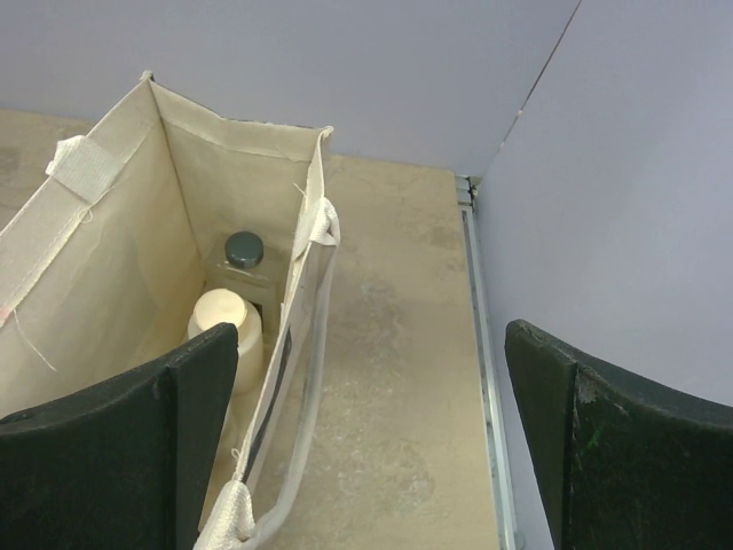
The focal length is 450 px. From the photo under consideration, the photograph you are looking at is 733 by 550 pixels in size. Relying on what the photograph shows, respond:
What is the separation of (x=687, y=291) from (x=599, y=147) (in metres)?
0.203

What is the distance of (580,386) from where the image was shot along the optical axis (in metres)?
0.096

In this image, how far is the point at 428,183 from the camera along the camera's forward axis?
0.760 m

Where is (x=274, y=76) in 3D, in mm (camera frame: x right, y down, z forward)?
(-144, -294, 642)

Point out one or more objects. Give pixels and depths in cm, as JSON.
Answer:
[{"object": "canvas bag", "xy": [116, 253], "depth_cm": 33.8}, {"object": "black-capped bottle", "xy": [243, 253], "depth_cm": 42.2}, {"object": "cream bottle", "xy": [220, 305], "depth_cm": 41.4}]

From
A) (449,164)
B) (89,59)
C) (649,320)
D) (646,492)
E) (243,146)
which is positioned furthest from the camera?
(449,164)

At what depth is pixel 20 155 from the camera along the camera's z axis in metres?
0.640

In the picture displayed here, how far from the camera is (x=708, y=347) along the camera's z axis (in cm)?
33.2

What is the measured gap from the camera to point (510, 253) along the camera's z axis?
669mm

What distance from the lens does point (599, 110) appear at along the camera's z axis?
1.626 ft

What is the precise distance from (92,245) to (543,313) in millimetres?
483

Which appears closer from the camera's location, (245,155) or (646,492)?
(646,492)

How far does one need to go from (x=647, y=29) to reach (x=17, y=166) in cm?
80.2

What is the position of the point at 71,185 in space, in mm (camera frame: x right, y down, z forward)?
(-197, -63, 290)

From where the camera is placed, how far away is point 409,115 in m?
0.699

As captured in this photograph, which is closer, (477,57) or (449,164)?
(477,57)

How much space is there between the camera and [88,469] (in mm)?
72

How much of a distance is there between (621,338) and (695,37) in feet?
0.880
